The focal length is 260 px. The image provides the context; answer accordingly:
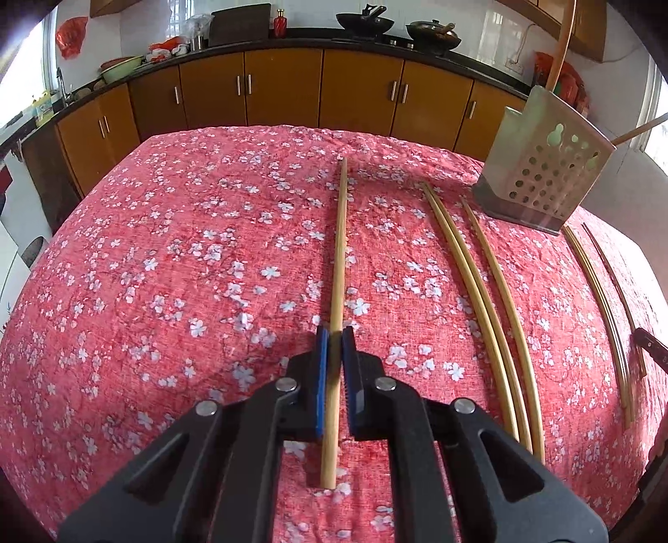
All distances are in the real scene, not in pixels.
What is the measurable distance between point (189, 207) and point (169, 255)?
5.4cm

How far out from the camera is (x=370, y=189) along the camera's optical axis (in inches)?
8.77

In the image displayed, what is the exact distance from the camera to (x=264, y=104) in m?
1.073

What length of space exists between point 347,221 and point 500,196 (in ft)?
0.519

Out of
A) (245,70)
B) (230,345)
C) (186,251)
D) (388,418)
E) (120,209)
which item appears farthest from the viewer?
(245,70)

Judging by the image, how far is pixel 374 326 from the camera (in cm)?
13.9

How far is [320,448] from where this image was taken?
9.6cm

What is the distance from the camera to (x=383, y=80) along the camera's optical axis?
3.176 feet

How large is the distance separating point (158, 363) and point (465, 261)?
210 millimetres

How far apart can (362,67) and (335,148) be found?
106.0cm

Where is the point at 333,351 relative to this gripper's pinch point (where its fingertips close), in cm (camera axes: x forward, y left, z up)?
(-0.8, 0.0, -0.4)

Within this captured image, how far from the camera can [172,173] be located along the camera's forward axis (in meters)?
0.223

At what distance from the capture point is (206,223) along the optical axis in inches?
7.05

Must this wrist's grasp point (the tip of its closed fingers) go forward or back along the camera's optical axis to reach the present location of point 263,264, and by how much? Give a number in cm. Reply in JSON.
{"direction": "forward", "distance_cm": 2.8}

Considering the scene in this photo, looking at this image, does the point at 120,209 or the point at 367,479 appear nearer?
the point at 367,479

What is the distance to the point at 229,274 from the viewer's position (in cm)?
15.2

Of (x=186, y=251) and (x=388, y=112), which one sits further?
(x=388, y=112)

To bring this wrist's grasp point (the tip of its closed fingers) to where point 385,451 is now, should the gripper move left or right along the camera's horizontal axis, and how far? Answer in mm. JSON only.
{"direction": "right", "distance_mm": 25}

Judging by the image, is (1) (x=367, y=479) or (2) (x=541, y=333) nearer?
(1) (x=367, y=479)

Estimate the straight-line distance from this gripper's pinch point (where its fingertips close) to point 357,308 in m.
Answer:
0.025

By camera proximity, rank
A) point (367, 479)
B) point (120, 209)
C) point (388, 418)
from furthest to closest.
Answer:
point (120, 209)
point (367, 479)
point (388, 418)

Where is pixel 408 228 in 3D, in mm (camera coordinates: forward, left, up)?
(193, -59, 34)

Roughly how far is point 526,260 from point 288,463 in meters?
0.241

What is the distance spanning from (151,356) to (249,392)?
6.2cm

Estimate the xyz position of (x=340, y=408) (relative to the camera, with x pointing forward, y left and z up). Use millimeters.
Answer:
(111, -4, -65)

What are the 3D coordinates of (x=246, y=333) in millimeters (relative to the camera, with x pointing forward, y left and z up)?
(129, 46, -32)

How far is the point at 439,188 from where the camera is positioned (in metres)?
0.241
